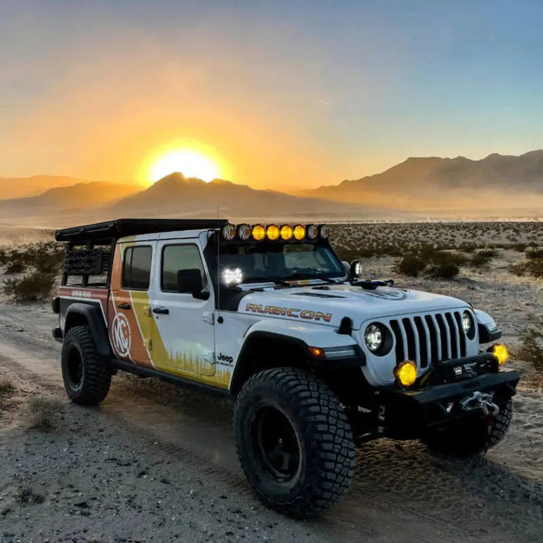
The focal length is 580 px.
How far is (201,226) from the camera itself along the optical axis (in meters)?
7.02

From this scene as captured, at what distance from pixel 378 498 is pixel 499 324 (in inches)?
334

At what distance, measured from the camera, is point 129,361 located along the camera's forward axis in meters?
6.32

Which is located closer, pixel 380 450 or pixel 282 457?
pixel 282 457

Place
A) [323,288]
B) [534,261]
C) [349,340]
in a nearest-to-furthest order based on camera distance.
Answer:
[349,340], [323,288], [534,261]

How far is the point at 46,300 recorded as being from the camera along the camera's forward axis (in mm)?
17688

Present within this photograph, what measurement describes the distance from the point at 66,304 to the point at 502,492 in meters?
5.62

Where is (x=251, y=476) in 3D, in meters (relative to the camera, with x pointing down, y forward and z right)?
(1.58, 4.44, -0.15)

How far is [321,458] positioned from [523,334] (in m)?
8.15

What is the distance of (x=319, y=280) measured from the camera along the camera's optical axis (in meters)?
5.73

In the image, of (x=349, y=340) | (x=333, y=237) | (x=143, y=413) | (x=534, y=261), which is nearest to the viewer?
(x=349, y=340)

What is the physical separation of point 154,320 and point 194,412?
143cm

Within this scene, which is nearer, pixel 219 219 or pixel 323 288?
pixel 323 288

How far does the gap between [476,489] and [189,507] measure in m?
2.33

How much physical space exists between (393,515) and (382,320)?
145cm

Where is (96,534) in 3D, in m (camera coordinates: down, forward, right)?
(1.80, 3.96, -1.20)

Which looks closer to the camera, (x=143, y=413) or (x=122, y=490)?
(x=122, y=490)

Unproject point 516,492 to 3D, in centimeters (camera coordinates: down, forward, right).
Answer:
(179, 468, 198)

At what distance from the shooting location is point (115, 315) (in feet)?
21.4

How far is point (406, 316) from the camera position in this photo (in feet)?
14.4

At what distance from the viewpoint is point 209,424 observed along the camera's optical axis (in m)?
6.20

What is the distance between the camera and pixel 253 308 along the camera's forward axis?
4.74 m

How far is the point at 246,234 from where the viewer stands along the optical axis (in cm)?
528
